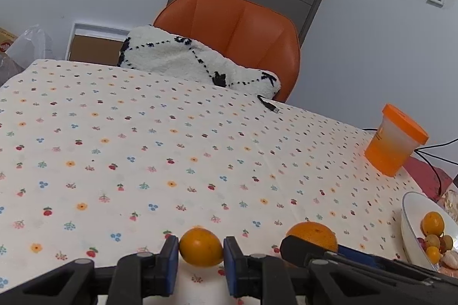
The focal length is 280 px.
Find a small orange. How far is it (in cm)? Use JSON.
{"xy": [200, 247], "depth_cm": 14.8}
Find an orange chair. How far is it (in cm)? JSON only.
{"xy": [235, 28], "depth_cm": 83.6}
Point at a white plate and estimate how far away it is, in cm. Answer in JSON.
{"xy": [407, 222], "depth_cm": 25.3}
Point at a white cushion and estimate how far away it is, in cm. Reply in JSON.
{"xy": [190, 59], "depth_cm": 74.6}
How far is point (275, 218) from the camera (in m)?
0.251
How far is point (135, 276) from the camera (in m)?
0.086
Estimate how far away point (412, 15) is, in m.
0.836
